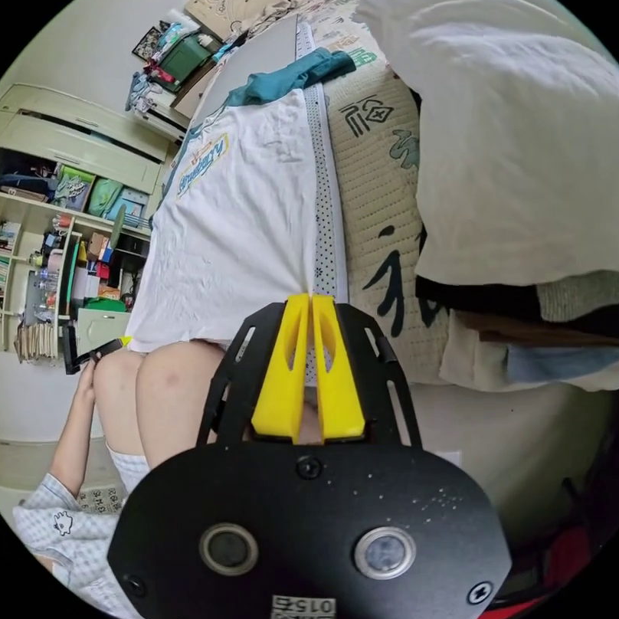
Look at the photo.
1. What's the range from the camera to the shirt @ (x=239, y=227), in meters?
0.335 meters from the camera.
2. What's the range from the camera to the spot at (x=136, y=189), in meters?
1.903 meters from the camera.
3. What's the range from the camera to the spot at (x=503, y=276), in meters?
0.096 meters from the camera.
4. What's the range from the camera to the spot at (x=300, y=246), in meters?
0.265 meters from the camera.
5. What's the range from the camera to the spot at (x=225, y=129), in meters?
0.433 meters from the camera.
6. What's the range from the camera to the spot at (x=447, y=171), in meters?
0.107 meters from the camera.
